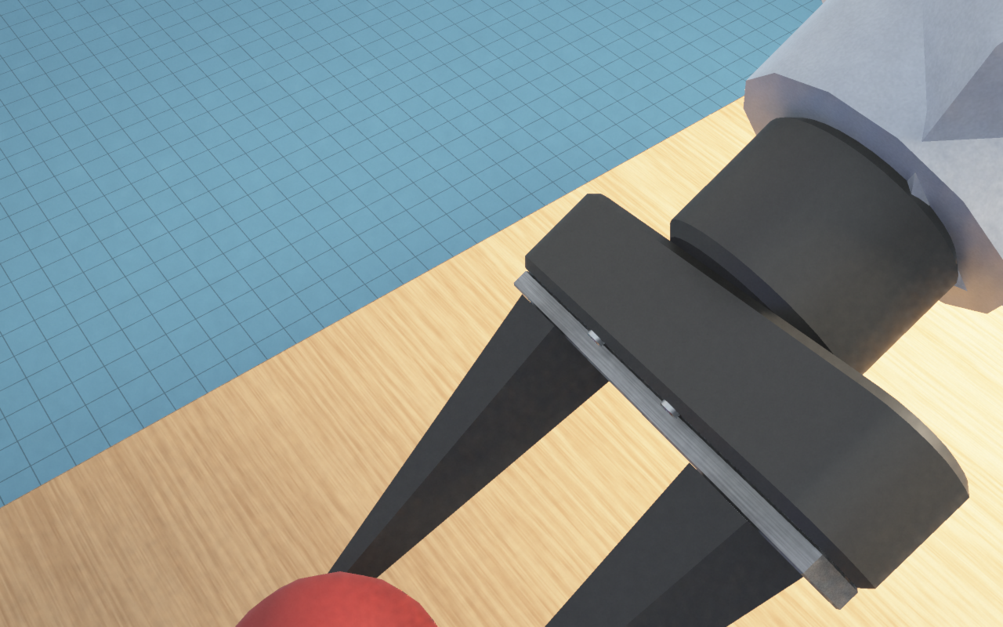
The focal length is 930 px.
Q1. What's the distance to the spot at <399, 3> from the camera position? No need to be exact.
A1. Approx. 1.7 m

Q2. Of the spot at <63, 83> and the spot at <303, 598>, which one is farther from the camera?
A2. The spot at <63, 83>

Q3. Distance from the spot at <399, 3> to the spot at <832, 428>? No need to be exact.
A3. Approx. 1.7 m

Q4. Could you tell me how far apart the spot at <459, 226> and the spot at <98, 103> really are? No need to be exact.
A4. Approx. 0.7 m

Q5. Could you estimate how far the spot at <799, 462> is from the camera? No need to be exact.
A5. Approx. 0.2 m

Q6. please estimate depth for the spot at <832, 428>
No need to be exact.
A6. Approx. 0.2 m

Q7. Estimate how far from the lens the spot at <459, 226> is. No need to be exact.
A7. Approx. 1.4 m

